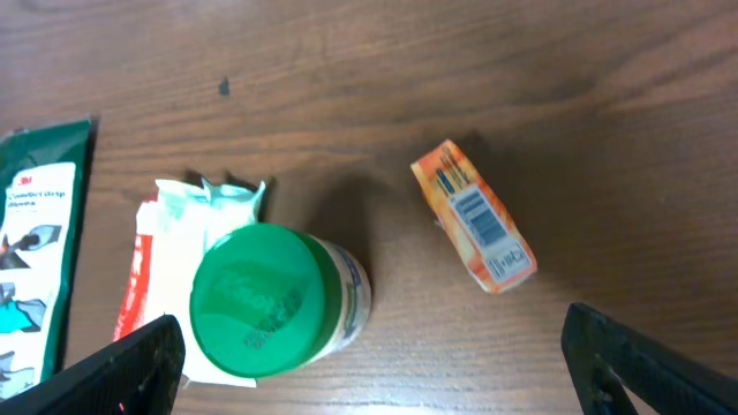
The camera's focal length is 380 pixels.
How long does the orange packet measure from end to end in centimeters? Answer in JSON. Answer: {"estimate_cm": 7.3}
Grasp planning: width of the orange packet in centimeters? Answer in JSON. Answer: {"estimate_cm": 2.9}
